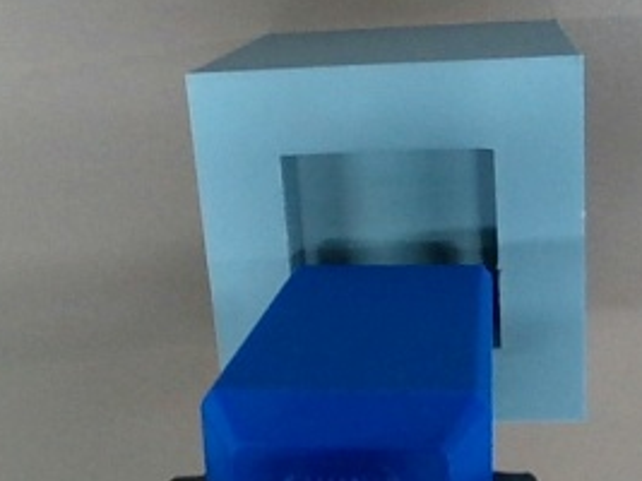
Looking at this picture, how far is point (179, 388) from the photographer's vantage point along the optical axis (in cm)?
33.5

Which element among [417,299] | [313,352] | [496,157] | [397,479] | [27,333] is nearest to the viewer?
[397,479]

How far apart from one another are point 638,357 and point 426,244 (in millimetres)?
113

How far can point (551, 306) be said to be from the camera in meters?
0.222

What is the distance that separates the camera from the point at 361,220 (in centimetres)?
23.1

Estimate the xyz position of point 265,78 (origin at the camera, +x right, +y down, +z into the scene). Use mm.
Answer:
(-12, -38, 215)

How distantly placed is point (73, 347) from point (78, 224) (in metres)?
0.045

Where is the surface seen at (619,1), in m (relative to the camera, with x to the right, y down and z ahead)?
(0.090, -0.072, 0.268)

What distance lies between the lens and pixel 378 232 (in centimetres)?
23.2

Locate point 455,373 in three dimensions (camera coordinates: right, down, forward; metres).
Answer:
(0.023, 0.022, 0.154)

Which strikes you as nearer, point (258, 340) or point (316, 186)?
point (258, 340)

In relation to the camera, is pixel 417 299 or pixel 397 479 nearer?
pixel 397 479

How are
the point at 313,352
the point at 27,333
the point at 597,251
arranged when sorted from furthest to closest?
the point at 27,333
the point at 597,251
the point at 313,352

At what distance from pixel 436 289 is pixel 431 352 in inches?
1.20

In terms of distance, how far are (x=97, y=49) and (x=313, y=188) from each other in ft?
0.362

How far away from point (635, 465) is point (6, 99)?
244 millimetres

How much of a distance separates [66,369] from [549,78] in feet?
0.694

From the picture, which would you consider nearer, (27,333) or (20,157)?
(20,157)

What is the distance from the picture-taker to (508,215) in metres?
0.216

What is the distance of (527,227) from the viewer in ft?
0.709

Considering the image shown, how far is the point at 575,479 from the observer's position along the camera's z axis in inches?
12.59

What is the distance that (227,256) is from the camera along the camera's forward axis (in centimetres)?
23.0

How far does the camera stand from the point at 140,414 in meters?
0.341
